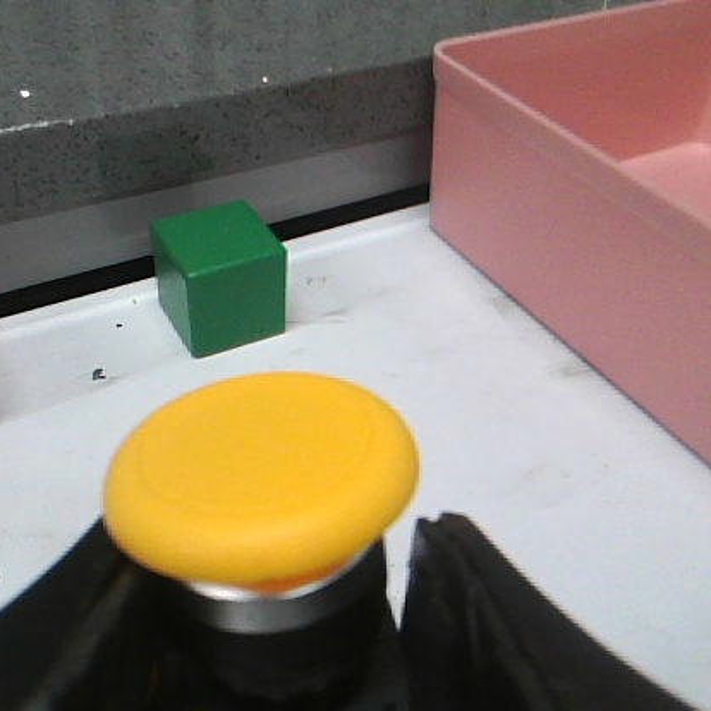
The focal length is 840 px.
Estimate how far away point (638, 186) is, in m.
0.325
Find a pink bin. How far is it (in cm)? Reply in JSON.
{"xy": [586, 162], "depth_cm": 34.5}
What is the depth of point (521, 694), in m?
0.077
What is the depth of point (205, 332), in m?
0.387
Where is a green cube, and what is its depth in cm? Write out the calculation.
Position in the image: (220, 261)
Opposite edges: (207, 209), (238, 344)
Apparent span = √((238 - 207)² + (344 - 209)²) = 139 px
Real span ≈ 6.5 cm
Depth = focal length · real span / apparent span = 840 · 6.5 / 139 = 39.3 cm
